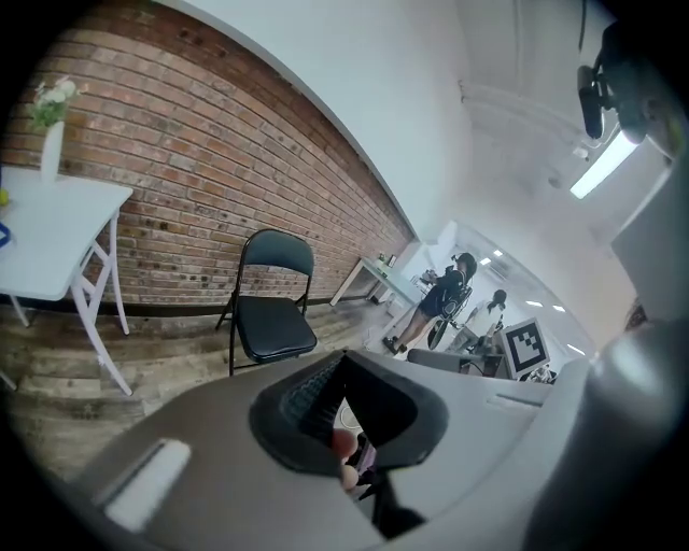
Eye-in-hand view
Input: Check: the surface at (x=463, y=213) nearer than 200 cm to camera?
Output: no
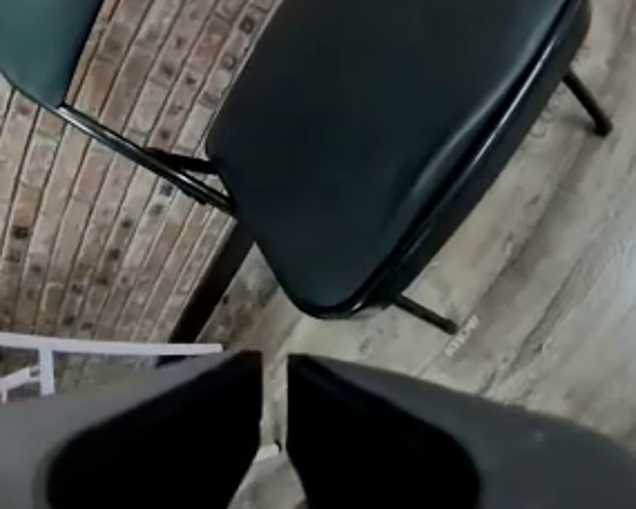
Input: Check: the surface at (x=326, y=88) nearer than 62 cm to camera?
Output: yes
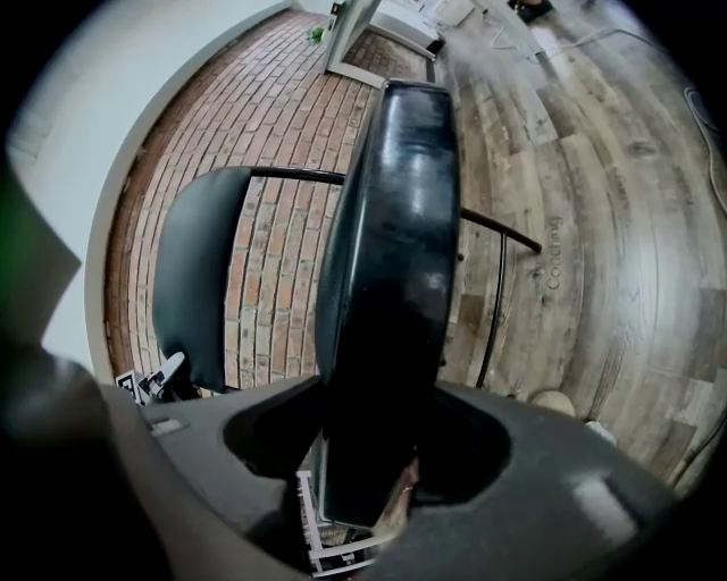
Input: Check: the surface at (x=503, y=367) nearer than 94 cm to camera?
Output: yes
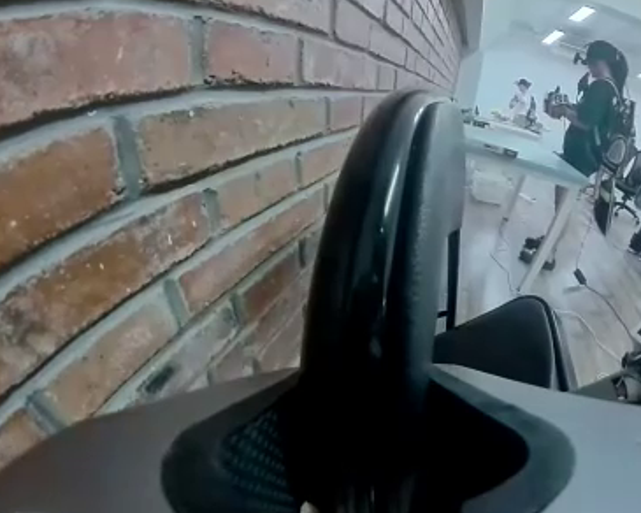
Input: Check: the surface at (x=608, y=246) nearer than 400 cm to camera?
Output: yes
